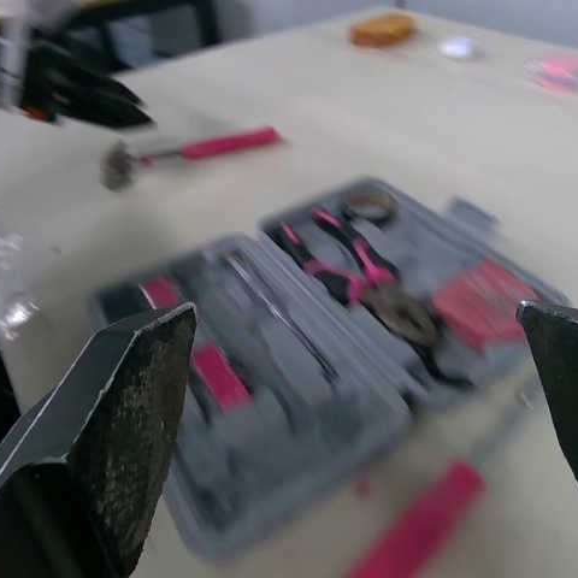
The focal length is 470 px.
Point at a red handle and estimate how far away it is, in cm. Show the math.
Pixel: (230, 143)
Edges: (181, 153), (277, 133)
Size in the image = √((277 - 181)² + (153 - 133)²) = 98 px
Physical size ≈ 10.0 cm
Distance = focal length · physical size / size in the image = 470 · 10.0 / 98 = 48.0 cm
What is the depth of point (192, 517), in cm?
20.4
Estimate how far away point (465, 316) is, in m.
0.274
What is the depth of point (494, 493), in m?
0.217
